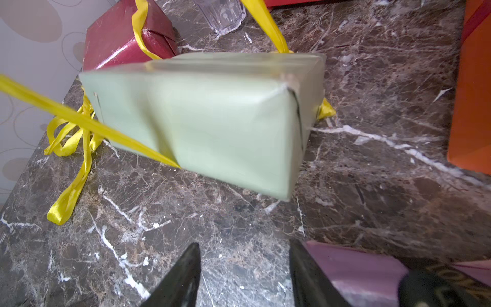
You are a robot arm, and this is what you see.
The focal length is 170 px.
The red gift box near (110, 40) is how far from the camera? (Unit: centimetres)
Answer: 25.9 centimetres.
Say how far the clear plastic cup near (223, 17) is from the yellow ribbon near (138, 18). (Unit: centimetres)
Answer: 11.8 centimetres.
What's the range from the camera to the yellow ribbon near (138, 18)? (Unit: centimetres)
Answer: 23.3 centimetres.
